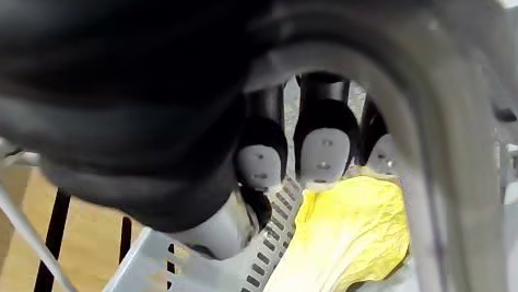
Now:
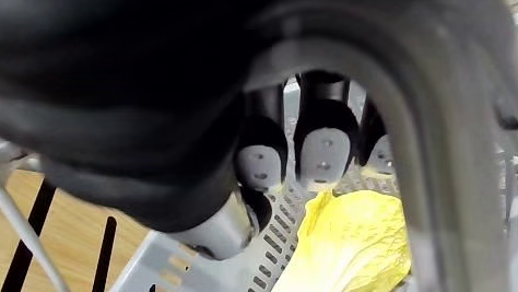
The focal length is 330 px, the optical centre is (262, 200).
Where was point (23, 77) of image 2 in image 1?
on the gripper
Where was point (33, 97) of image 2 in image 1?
on the gripper
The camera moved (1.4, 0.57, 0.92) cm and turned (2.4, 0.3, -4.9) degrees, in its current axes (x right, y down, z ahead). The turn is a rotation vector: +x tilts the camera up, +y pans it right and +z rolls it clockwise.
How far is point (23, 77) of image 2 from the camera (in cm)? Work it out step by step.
In image 1: it moves with the camera, so can't triangulate
Depth by eye ≈ 4.8 cm
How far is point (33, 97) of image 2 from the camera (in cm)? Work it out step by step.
In image 1: it moves with the camera, so can't triangulate
Depth by eye ≈ 5.1 cm
